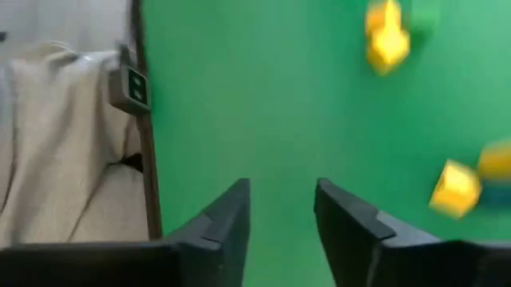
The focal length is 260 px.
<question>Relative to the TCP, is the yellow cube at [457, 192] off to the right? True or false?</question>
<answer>True</answer>
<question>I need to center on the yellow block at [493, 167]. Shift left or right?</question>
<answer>right</answer>
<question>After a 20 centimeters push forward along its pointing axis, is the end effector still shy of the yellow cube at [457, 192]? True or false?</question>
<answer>False</answer>
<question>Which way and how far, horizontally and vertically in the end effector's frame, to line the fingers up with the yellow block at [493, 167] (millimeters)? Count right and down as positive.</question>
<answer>(212, 50)</answer>
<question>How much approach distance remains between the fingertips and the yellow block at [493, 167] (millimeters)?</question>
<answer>127</answer>
